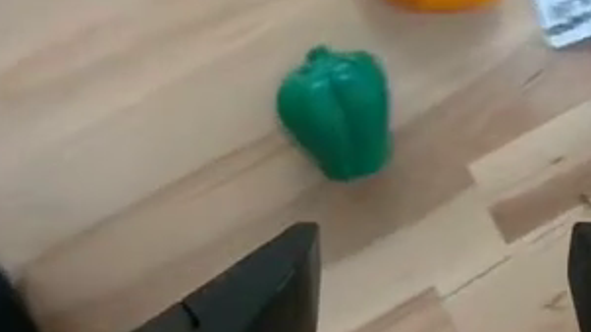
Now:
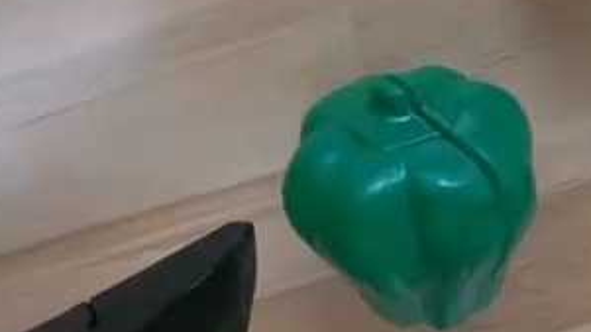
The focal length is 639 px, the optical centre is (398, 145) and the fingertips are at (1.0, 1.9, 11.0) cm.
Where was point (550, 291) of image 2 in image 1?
[428, 179]
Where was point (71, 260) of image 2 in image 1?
[176, 199]
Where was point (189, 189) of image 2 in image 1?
[237, 142]
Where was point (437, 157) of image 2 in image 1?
[341, 68]
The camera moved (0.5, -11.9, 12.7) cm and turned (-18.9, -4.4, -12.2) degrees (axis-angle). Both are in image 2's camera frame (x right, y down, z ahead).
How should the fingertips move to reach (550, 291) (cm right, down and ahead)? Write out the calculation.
In image 1: (428, 179)
Lens distortion: small
Corrected for the turn = (428, 179) rotated by (18.9, 4.4, 12.2) degrees = (494, -24)
Shift in y = -24 - 291 = -315 px
Pixels from centre = -24 - 145 = -169 px
Depth = (focal length * move down - pixels from centre * move ahead) / shift = (639 * (-11.9) - (-169) * 12.7) / (-315) = (-7604.1 - (-2146.3)) / (-315) = -5457.8 / (-315) = 17.3 cm
Right of the camera = (x - centre x) * depth / focal length = (550 - 398) * 17.3 / 639 = 4.1 cm
Down from the camera = (y - centre y) * depth / focal length = (291 - 145) * 17.3 / 639 = 4.0 cm
Offset = (right, down, depth) - fingertips = (4.1, 4.0, 17.3) - (1.0, 1.9, 11.0) = (3.1, 2.1, 6.3) cm
Between the fingers? no
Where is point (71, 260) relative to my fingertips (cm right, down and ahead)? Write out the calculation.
In image 1: (176, 199)
Lens distortion: small
Corrected for the turn = (176, 199) rotated by (18.9, 4.4, 12.2) degrees = (239, -57)
Shift in y = -57 - 260 = -317 px
Pixels from centre = -57 - 145 = -202 px
Depth = (focal length * move down - pixels from centre * move ahead) / shift = (639 * (-11.9) - (-202) * 12.7) / (-317) = (-7604.1 - (-2565.4)) / (-317) = -5038.7 / (-317) = 15.9 cm
Right of the camera = (x - centre x) * depth / focal length = (71 - 398) * 15.9 / 639 = -8.1 cm
Down from the camera = (y - centre y) * depth / focal length = (260 - 145) * 15.9 / 639 = 2.9 cm
Offset = (right, down, depth) - fingertips = (-8.1, 2.9, 15.9) - (1.0, 1.9, 11.0) = (-9.1, 1.0, 4.9) cm
Between the fingers? no
